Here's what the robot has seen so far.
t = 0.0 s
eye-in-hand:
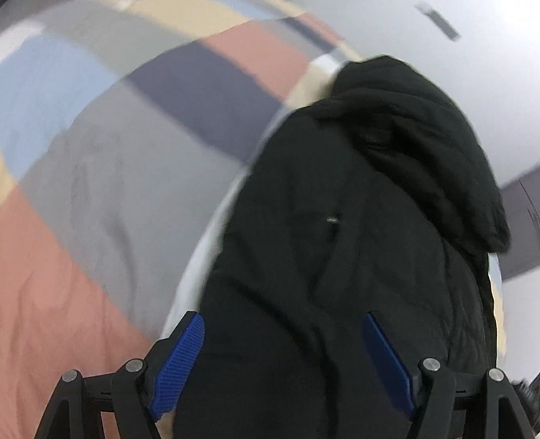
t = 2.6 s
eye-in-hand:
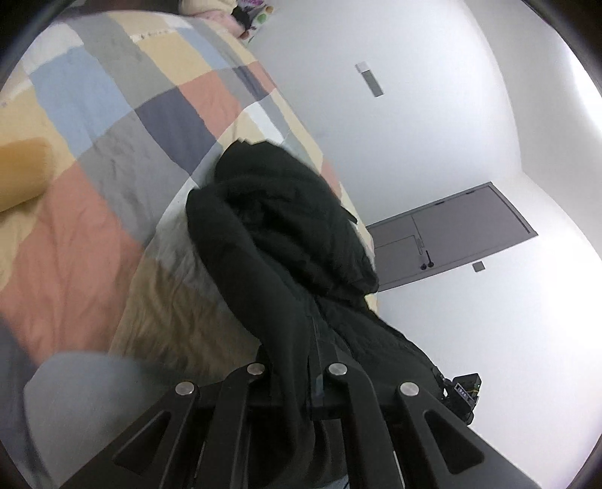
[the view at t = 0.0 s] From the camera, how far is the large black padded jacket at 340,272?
19.6 cm.
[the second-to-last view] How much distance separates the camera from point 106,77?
Roughly 20.7 cm.
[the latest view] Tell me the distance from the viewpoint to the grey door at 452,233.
Approximately 174.0 cm.
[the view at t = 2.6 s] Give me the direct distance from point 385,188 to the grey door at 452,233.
Estimated: 81.4 cm.
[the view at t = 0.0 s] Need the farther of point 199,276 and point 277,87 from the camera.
Point 277,87 is farther.
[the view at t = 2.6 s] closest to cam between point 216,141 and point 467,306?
Looks like point 216,141.
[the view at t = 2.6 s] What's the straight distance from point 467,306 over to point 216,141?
Estimated: 170.3 cm.
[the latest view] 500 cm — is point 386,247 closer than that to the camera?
yes
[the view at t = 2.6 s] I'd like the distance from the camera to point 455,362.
Looks like 110.3 cm.
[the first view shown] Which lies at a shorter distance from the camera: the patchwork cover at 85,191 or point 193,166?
The nearer one is the patchwork cover at 85,191.
